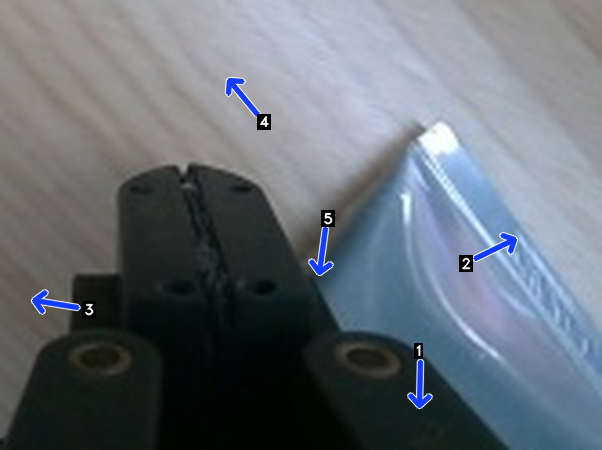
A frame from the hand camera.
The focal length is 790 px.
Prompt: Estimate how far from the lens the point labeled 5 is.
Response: The photo places the point labeled 5 at a depth of 0.099 m.

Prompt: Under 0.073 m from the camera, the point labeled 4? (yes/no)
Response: No

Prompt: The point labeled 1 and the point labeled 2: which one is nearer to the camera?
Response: Of the point labeled 1 and the point labeled 2, the camera is closer to the point labeled 1.

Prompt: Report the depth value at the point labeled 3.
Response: The point labeled 3 has a depth from the camera of 0.114 m.

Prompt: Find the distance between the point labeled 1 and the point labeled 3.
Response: The segment joining the point labeled 1 and the point labeled 3 has a length of 0.067 m.

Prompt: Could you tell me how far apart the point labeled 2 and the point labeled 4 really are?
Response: The point labeled 4 lies at a distance from the point labeled 2 of about 0.045 m.

